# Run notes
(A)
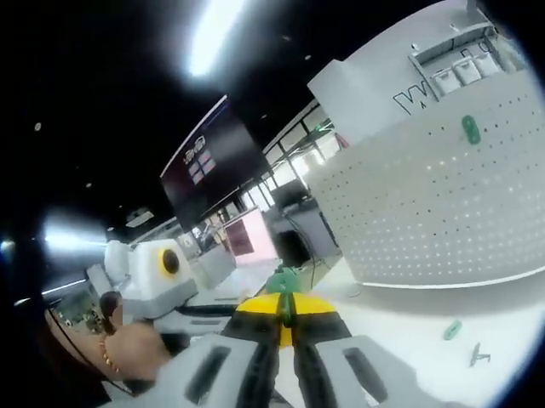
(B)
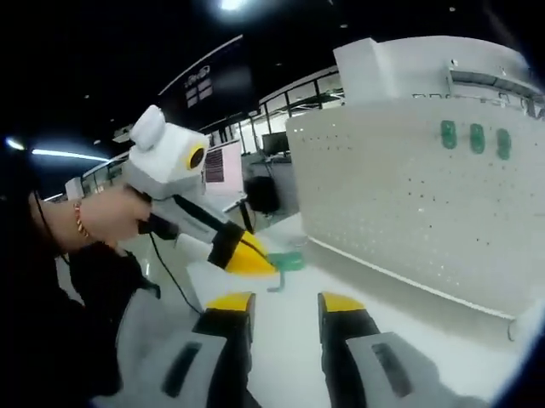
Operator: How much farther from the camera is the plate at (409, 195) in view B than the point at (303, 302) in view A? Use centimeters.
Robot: 17.8 centimetres
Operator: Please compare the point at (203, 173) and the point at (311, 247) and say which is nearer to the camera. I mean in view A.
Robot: the point at (203, 173)
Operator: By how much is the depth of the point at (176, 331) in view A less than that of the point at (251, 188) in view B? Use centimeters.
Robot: 275.9 centimetres
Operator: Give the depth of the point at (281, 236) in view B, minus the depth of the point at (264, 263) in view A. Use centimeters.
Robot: -11.8 centimetres
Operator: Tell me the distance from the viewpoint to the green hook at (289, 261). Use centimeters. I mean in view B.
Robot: approx. 18.4 centimetres
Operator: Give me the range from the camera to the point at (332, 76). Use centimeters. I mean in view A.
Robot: approx. 226.3 centimetres
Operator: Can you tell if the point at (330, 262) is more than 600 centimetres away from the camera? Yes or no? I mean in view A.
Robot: no
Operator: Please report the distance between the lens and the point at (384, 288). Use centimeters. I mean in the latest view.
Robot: approx. 32.6 centimetres
